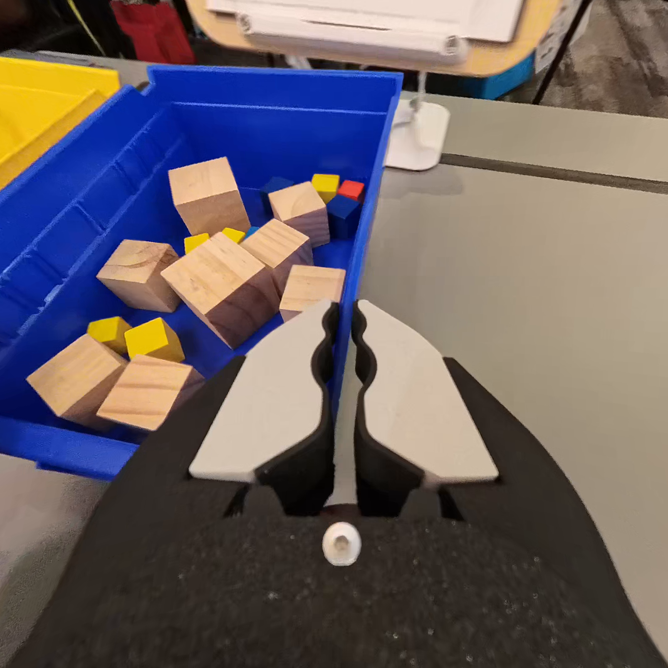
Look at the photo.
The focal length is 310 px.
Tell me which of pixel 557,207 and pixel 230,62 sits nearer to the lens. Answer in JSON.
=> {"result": "pixel 557,207"}
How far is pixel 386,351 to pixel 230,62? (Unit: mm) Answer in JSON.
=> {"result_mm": 2897}
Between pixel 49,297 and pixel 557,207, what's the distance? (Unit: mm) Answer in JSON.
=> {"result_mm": 473}
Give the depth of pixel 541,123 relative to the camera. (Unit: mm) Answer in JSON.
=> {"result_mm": 424}
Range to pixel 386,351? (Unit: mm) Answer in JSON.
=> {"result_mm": 96}
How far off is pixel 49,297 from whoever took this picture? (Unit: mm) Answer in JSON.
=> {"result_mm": 206}
